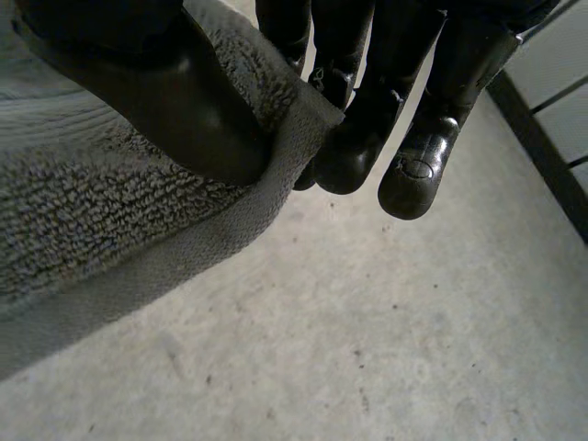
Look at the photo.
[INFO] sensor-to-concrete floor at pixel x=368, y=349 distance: 65.4 cm
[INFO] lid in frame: nope
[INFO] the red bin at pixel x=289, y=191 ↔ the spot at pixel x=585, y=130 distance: no red bin visible
